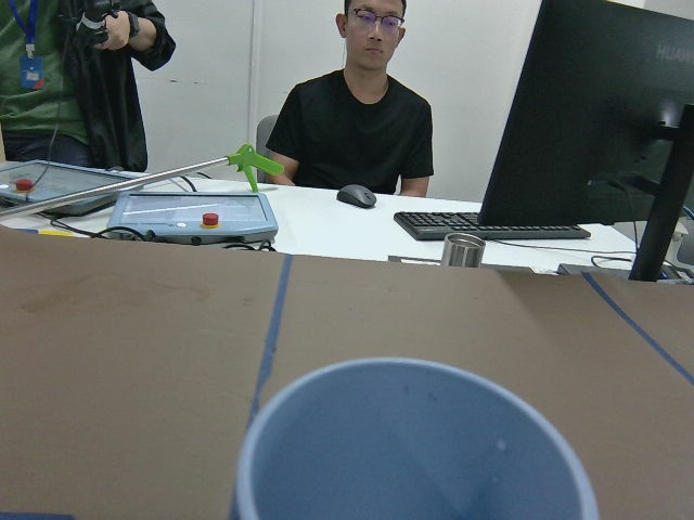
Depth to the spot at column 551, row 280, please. Depth: 0.663 meters.
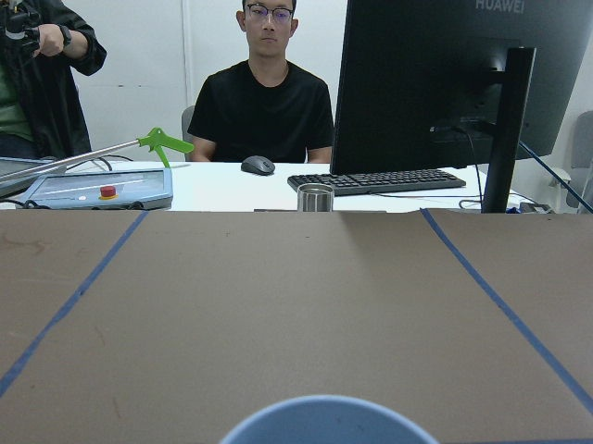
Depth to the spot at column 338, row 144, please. Depth: 0.664 meters.
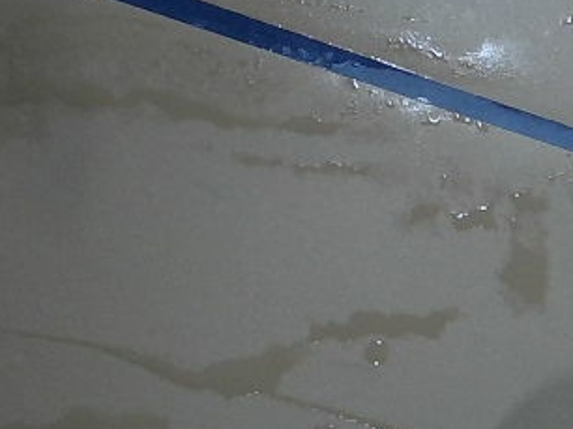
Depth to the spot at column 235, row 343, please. Depth: 0.318 meters.
